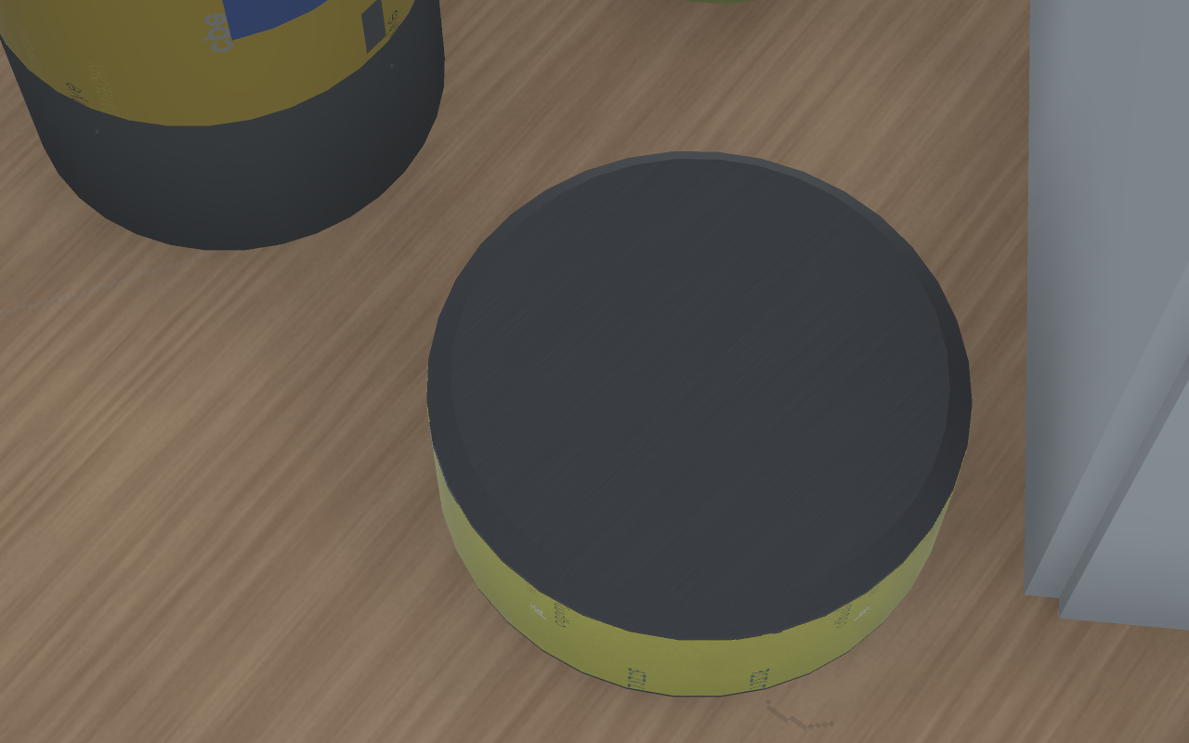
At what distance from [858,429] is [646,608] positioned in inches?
1.71

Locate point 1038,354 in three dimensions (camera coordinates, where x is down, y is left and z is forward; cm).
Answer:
(-0.3, -7.4, 36.8)

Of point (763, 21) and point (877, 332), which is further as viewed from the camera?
point (763, 21)

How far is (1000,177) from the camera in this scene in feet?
1.300

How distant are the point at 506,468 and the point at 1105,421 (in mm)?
89

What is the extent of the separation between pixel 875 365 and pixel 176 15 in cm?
11.8

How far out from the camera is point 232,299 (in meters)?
0.384

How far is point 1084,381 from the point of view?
0.323 meters

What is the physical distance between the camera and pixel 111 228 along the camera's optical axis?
1.281 ft

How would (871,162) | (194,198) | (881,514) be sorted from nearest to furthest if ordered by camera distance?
1. (881,514)
2. (194,198)
3. (871,162)

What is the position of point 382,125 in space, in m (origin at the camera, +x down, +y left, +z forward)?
(-0.042, 0.036, 0.378)

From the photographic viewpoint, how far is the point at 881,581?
0.329 m

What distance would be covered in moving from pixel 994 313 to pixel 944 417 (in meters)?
0.054

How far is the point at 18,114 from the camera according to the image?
40.1 cm

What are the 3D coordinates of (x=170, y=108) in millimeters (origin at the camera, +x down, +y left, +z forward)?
(-42, 67, 348)

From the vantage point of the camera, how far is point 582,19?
1.351 feet

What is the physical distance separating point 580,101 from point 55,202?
0.316ft

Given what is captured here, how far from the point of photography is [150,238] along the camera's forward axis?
38.9 centimetres

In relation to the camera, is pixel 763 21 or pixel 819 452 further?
pixel 763 21

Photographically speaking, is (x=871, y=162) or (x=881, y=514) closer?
(x=881, y=514)

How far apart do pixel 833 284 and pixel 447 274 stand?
0.076 metres

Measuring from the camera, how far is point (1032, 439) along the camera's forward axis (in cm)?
36.5

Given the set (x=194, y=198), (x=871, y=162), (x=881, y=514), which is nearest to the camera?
(x=881, y=514)
